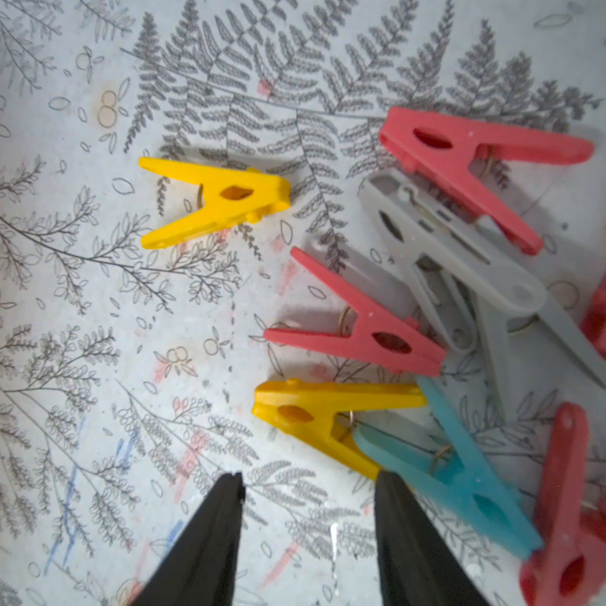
### in this photo, which way does the yellow clothespin at column 244, row 196 have to slide to end up at the teal clothespin at column 466, row 486: right or left?
right

### As seen from the wrist camera, should the grey clothespin at column 451, row 264 be pushed left or right so that it lines up with the gripper?
left

### Is it more than 10 cm in a straight line from the gripper's fingertips to the red clothespin at column 384, row 341? True or false?
false

### Down or up in the picture: which way must the grey clothespin at column 451, row 264 go to end up at the teal clothespin at column 466, row 486?
down

